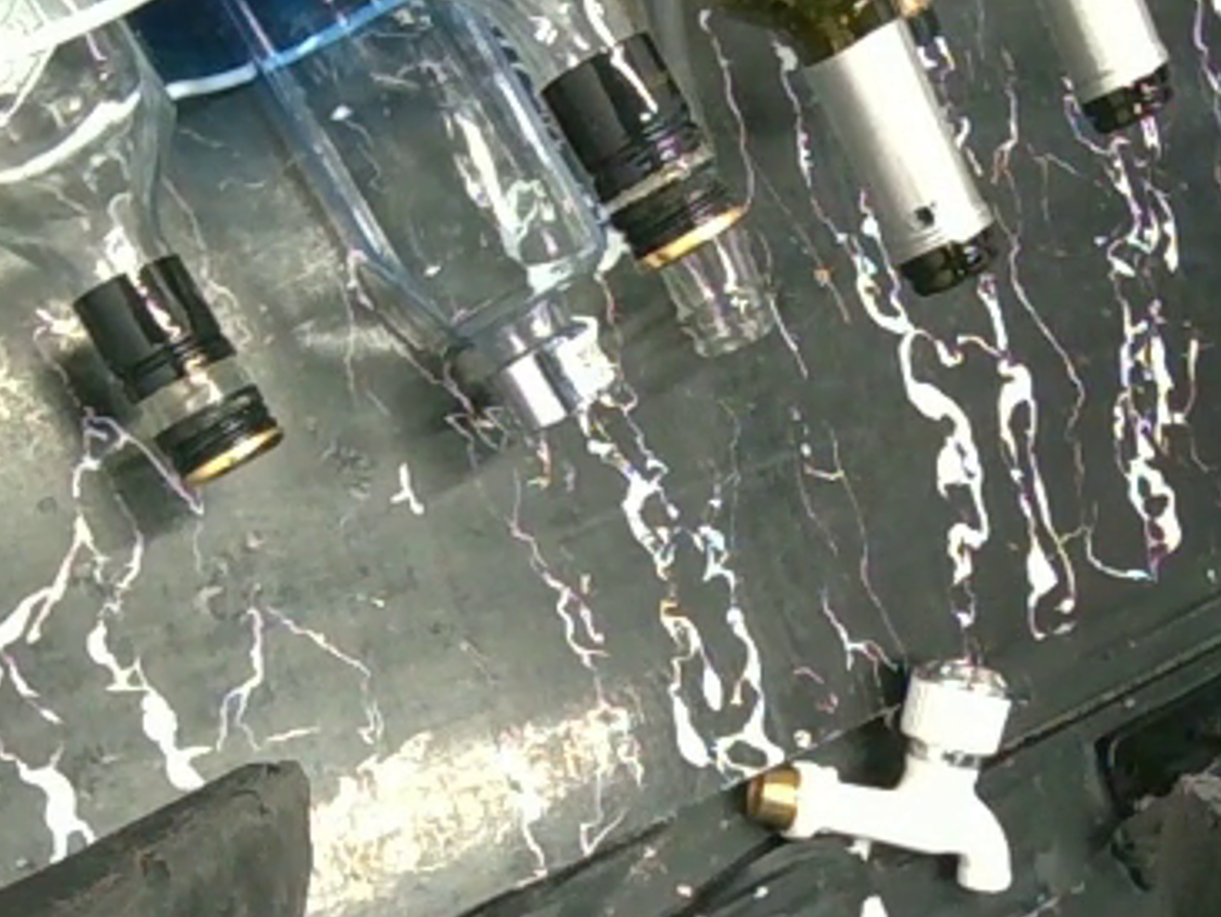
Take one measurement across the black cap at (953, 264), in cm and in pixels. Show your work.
True size: about 2.8 cm
Edges: (907, 283), (1006, 243)
Apparent size = sqrt((1006 - 907)^2 + (283 - 243)^2) = 107 px
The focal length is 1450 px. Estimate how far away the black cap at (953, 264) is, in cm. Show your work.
Distance from the camera = focal length * true size / apparent size = 1450 * 2.8 / 107 = 37.9 cm
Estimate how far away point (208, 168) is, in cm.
42.1
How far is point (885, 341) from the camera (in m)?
0.56
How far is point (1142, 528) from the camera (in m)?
0.63
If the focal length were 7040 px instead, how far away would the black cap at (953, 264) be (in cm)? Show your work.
Distance from the camera = focal length * true size / apparent size = 7040 * 2.8 / 107 = 184.2 cm
